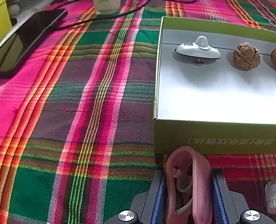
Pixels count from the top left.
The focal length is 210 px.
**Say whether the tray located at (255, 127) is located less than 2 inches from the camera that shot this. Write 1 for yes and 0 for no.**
0

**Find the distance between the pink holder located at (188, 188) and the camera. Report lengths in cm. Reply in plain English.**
The distance from the camera to the pink holder located at (188, 188) is 10.2 centimeters.

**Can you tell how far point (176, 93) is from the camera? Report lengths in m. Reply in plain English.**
The depth of point (176, 93) is 0.175 meters.

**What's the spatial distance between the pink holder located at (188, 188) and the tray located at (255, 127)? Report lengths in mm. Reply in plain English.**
Straight-line distance, the pink holder located at (188, 188) to the tray located at (255, 127): 53 millimeters.

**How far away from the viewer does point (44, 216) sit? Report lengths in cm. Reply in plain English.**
The estimated depth of point (44, 216) from the camera is 11.5 centimeters.

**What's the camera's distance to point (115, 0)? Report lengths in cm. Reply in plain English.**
In this image, the depth of point (115, 0) is roughly 29.9 centimeters.

